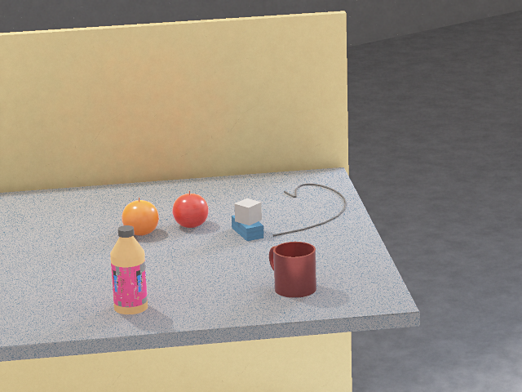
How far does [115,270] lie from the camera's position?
3144mm

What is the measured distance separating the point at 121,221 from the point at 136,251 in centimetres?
48.9

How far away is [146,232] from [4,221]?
0.341m

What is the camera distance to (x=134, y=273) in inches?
123.62

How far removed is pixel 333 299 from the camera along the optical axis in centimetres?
320.1

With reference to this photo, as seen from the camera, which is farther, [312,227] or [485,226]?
[485,226]

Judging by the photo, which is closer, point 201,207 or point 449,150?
point 201,207

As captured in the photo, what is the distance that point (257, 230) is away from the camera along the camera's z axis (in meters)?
3.491

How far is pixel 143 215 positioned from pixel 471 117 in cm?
290.4

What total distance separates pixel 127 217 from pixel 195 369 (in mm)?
653

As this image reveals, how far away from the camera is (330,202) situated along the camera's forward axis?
3.688 metres

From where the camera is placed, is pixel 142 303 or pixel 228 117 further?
pixel 228 117

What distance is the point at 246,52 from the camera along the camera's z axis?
3772 mm

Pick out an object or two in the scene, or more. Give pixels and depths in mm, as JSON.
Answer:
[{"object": "bottle", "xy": [128, 273], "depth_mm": 3137}]

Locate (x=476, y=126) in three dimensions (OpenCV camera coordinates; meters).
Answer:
(0.784, -0.251, 6.088)

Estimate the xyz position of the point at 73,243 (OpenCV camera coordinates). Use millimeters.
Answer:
(-392, 100, 3509)

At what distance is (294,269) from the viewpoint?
3193 millimetres

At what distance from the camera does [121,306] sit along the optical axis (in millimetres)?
3165
